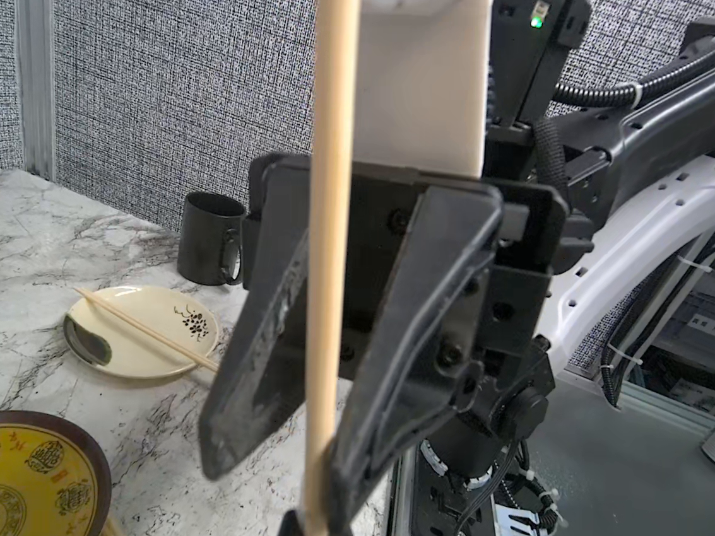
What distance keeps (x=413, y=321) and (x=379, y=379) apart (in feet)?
0.05

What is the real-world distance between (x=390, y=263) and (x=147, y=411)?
0.32 meters

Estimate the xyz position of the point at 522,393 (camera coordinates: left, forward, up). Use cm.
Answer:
(-12.3, 34.0, -9.1)

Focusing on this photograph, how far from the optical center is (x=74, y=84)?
66.5 centimetres

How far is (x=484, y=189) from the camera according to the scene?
0.408 feet

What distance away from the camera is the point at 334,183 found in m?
0.06

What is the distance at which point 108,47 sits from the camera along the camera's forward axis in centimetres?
63.9

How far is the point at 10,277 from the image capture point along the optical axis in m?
0.42

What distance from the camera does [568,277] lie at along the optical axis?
357 millimetres

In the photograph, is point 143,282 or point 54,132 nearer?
point 143,282

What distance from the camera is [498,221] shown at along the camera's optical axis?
0.408ft

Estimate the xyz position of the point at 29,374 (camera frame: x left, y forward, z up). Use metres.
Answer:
(0.281, 0.325, -0.086)

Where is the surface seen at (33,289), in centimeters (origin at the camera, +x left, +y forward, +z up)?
(35.0, 41.4, -2.2)

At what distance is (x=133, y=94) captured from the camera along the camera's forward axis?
65.8 centimetres

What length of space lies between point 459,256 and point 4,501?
31.6 cm

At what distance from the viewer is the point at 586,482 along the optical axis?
0.47 meters

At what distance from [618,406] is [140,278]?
26.44 inches

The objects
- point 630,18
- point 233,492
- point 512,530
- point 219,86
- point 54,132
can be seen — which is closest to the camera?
point 233,492

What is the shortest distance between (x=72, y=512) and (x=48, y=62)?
2.285 feet

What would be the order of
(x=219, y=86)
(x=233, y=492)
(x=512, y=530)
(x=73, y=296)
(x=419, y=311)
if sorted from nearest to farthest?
(x=419, y=311) → (x=233, y=492) → (x=512, y=530) → (x=73, y=296) → (x=219, y=86)

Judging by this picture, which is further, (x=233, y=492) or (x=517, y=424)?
(x=517, y=424)

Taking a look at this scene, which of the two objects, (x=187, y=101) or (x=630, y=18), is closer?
(x=630, y=18)

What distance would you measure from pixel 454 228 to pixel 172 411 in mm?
326
